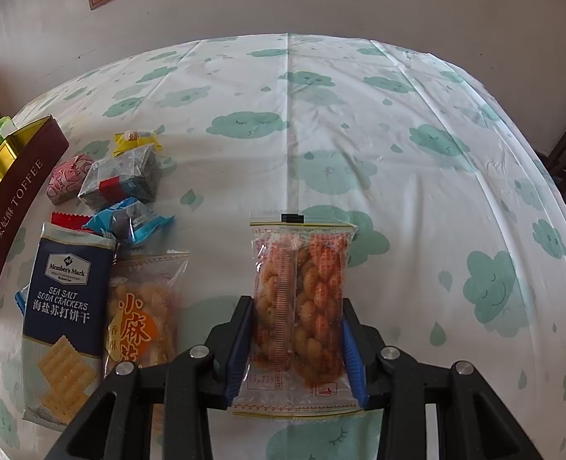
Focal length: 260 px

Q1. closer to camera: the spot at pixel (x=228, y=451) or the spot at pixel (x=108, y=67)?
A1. It looks like the spot at pixel (x=228, y=451) is nearer.

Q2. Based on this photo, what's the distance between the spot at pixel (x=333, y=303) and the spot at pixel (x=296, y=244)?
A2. 34mm or so.

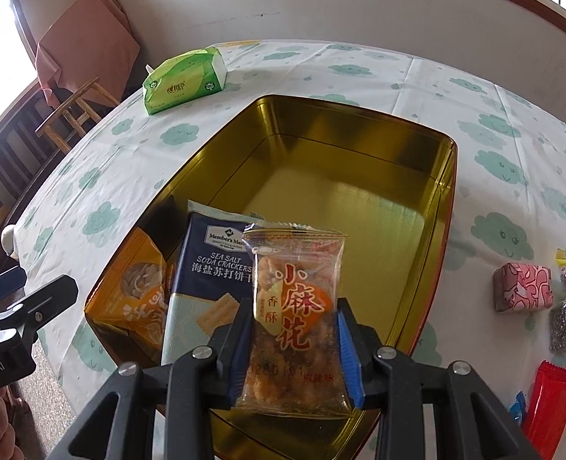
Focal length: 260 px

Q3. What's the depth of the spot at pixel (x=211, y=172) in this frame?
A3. I'd estimate 202mm.

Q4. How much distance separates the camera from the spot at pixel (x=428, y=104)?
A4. 258mm from the camera.

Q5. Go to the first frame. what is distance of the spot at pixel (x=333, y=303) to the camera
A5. I'd say 108mm.

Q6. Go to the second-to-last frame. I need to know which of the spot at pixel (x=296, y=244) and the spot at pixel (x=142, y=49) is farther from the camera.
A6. the spot at pixel (x=142, y=49)

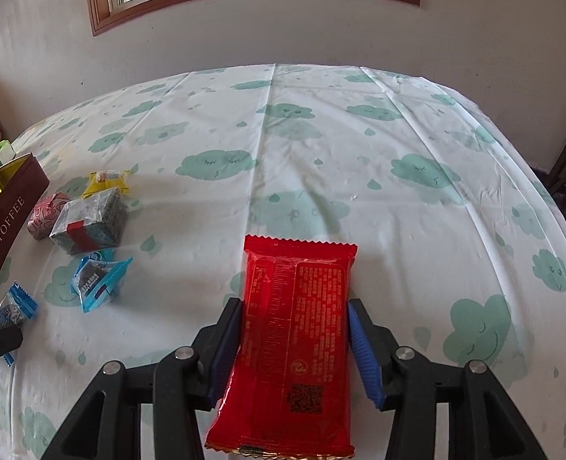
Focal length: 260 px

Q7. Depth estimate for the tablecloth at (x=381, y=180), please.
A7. I'd say 191mm.

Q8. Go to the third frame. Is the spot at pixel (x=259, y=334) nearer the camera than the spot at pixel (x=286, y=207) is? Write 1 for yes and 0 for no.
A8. 1

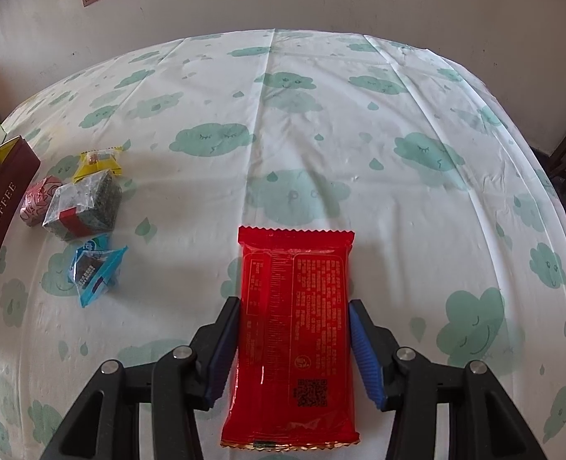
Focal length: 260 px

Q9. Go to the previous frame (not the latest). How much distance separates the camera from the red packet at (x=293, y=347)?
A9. Somewhere near 101mm.

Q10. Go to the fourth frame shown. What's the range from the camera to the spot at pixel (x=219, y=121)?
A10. I'd estimate 207mm.

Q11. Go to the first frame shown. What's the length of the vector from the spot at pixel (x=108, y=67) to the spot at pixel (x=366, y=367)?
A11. It comes to 683mm.

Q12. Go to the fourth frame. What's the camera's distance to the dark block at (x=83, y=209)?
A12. I'd estimate 129mm.

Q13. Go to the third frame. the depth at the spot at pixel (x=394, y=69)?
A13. Looks like 910mm.

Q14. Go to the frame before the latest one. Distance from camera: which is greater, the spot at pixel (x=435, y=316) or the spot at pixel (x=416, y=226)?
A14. The more distant is the spot at pixel (x=416, y=226).

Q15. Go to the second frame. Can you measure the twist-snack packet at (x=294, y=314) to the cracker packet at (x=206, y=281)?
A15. Just about 63mm.

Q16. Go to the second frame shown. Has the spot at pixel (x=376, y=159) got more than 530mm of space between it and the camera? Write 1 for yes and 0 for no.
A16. 0

